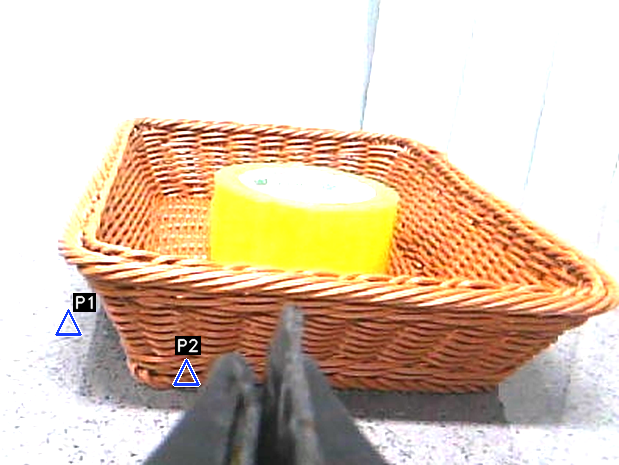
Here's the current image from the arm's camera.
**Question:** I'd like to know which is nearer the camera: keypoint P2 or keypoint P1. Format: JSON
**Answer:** {"estimate": "keypoint P2"}

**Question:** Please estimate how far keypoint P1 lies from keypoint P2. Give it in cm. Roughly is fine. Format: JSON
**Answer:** {"estimate_cm": 9}

